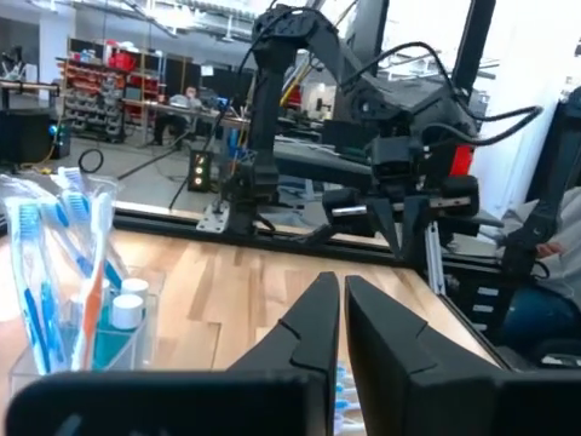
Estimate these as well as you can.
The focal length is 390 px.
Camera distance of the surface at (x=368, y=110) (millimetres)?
I'd estimate 539mm.
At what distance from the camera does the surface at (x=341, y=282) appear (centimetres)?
Close to 67.5cm.
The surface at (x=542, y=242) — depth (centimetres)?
Close to 82.8cm.
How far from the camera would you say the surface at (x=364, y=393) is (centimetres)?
Close to 8.5cm.
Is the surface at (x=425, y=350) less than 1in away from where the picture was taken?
Nope.
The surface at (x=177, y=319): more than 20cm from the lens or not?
Yep.
